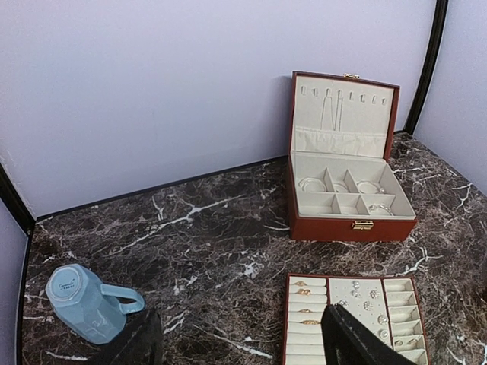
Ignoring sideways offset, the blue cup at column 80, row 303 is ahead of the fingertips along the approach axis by 9.5 centimetres.
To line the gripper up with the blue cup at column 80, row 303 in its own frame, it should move 17.7 centimetres left and 12.9 centimetres down.
